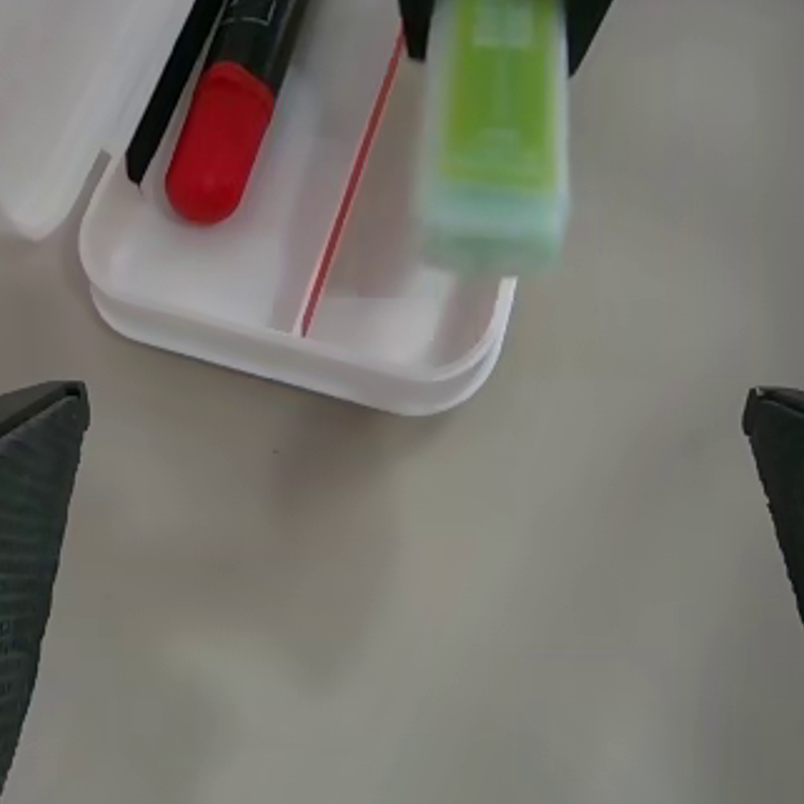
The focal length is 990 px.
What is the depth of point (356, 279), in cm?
22.0
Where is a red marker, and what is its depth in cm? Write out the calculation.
Position in the image: (234, 101)
Opposite edges: (230, 1), (298, 24)
Span in pixels = √((298 − 230)² + (24 − 1)²) = 72 px
Actual span ≈ 1.6 cm
Depth = focal length × actual span ÷ span in pixels = 990 × 1.6 ÷ 72 = 22.0 cm
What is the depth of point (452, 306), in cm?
21.5
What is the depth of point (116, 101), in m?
0.191
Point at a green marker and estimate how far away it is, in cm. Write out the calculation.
Position in the image: (494, 176)
Opposite edges: (432, 52), (567, 52)
Span in pixels = 567 − 432 = 135 px
Actual span ≈ 2.1 cm
Depth = focal length × actual span ÷ span in pixels = 990 × 2.1 ÷ 135 = 15.4 cm
